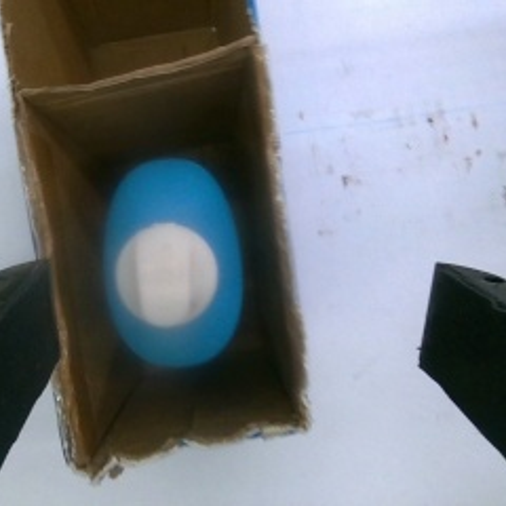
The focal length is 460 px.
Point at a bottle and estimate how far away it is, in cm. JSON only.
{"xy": [173, 277], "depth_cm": 13.8}
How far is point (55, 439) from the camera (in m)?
0.35
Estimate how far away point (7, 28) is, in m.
0.18
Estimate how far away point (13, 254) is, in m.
0.35
